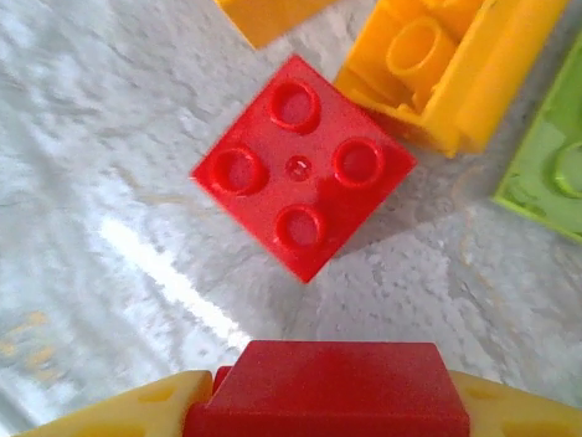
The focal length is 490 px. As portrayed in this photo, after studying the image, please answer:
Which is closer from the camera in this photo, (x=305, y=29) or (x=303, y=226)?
(x=303, y=226)

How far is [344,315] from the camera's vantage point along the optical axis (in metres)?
0.129

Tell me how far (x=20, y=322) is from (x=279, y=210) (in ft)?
0.331

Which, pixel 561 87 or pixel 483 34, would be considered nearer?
pixel 483 34

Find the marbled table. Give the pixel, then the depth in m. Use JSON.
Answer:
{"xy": [44, 163], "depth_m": 0.144}

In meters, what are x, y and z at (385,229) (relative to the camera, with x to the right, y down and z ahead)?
(0.025, 0.003, 0.126)

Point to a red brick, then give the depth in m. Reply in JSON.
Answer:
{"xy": [329, 405], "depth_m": 0.071}

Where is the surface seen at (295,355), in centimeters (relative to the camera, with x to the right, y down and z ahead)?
(0.1, 2.6, 9.1)

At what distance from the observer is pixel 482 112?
0.093 metres

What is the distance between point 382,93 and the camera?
112mm

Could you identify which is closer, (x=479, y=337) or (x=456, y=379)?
(x=456, y=379)

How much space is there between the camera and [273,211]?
0.300 ft

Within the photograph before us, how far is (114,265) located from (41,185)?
0.032 metres

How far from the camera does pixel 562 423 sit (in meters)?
0.068

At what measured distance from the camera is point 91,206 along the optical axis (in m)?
0.142

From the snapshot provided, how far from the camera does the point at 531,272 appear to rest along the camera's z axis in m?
0.119

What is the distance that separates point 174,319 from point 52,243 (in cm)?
4.3

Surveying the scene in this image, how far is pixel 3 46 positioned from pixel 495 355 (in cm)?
16.4

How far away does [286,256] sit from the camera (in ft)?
0.298
